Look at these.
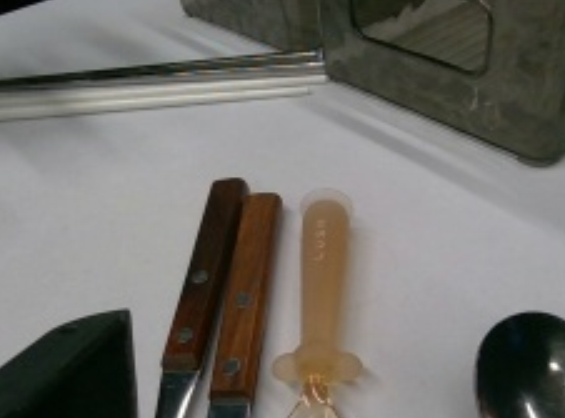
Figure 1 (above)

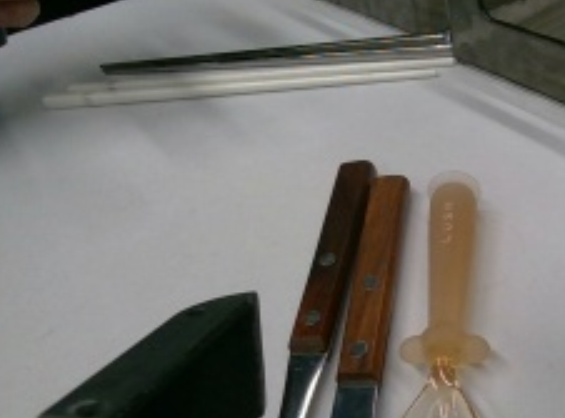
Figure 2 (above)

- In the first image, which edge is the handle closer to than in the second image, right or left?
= left
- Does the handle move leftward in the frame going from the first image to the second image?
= no
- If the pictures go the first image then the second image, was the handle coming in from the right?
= no
